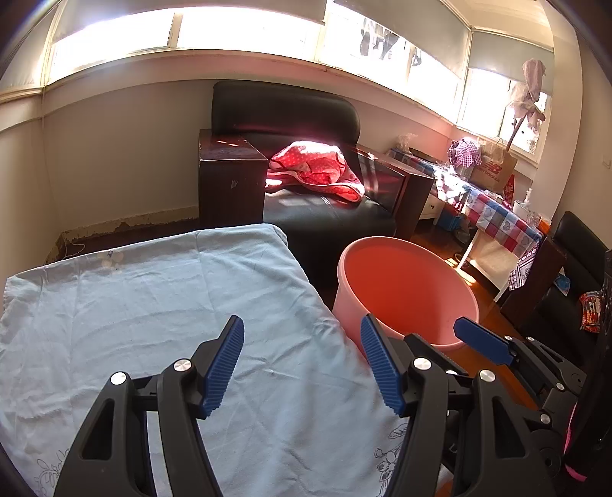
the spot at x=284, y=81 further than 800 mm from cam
yes
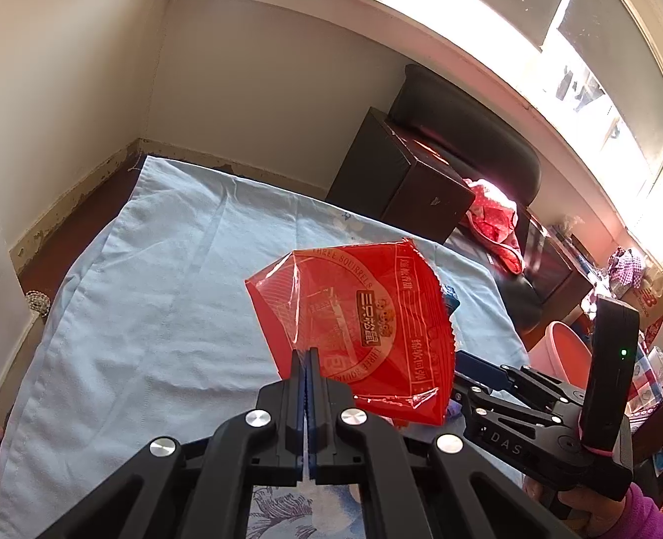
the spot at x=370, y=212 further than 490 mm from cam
yes
